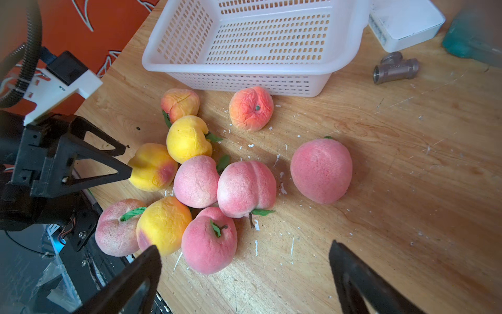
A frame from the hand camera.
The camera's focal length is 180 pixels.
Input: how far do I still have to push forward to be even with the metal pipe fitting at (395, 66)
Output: Roughly 21.6 cm ahead of the tips.
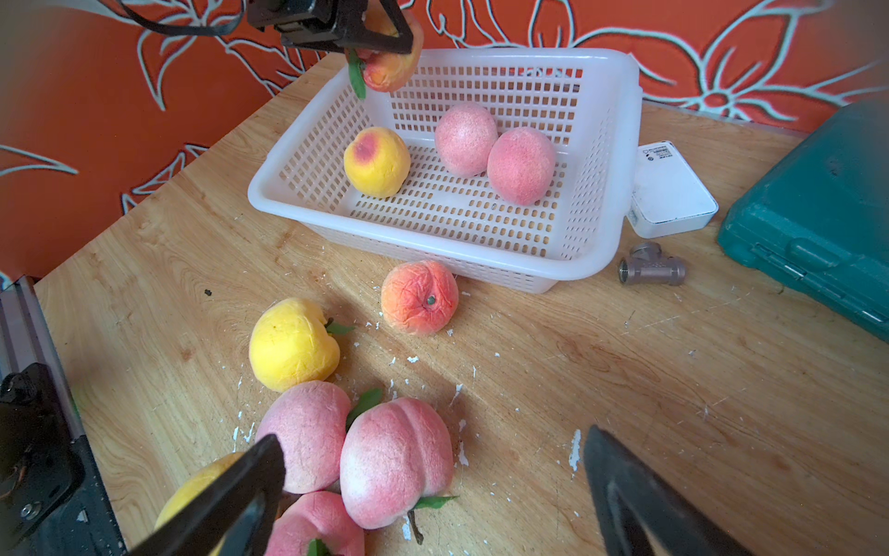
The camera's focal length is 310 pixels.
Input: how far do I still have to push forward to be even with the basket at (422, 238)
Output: Roughly 16.8 cm ahead of the tips.
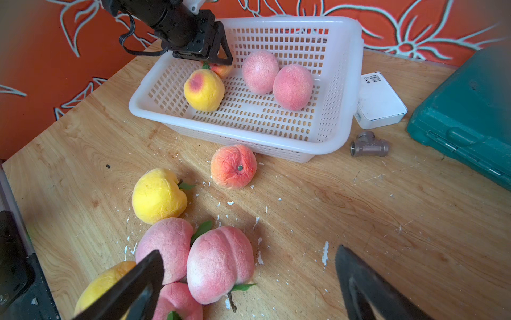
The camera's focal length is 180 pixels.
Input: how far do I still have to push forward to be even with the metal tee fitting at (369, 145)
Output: Roughly 19.7 cm ahead of the tips.
